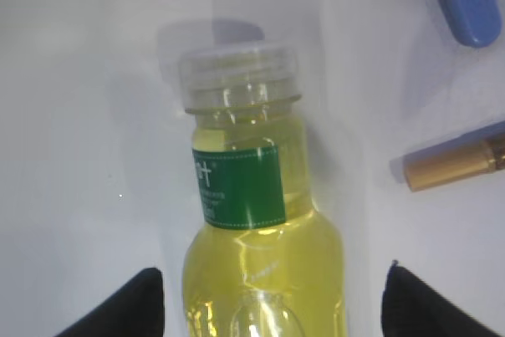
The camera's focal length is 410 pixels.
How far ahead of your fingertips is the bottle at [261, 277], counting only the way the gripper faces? 1.3 cm.
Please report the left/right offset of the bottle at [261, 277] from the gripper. Left by 0.4 cm.
